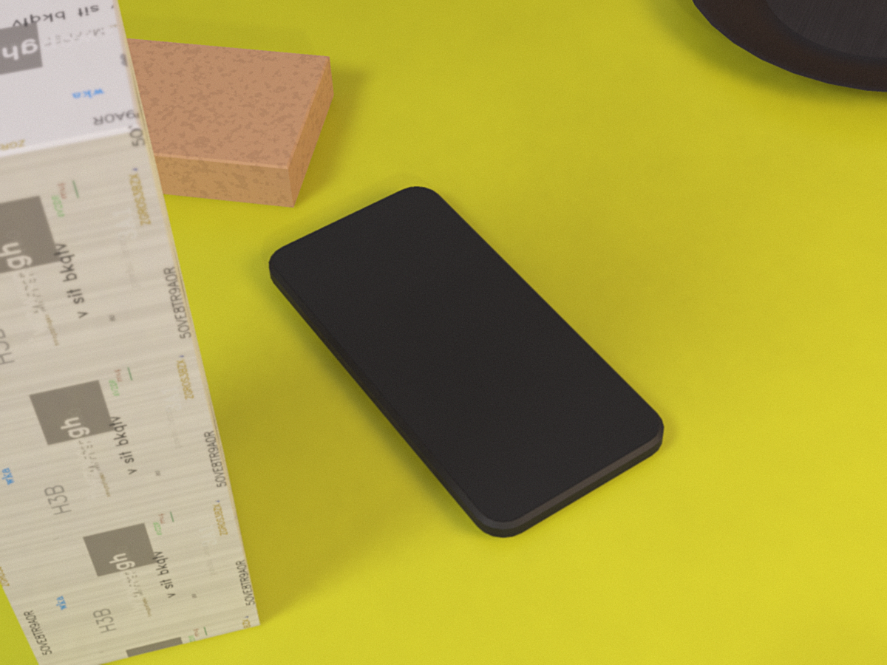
Judging by eye, the phone located at <466, 360> is 516 mm from the camera.
In this image, the depth of pixel <548, 385> is roughly 508 mm.
Of pixel <220, 397> and pixel <86, 533>, the camera is closer to pixel <86, 533>.
The z-distance from the camera to pixel <850, 47> is 632 mm.
The distance of the phone located at <466, 360> from pixel <596, 177> is about 114 mm.
The Euclidean distance from pixel <548, 385> to pixel <220, 397> measures 115 mm.
The camera is separated from pixel <479, 355> by 517 mm.
Pixel <596, 177> appears at a camera distance of 588 mm.
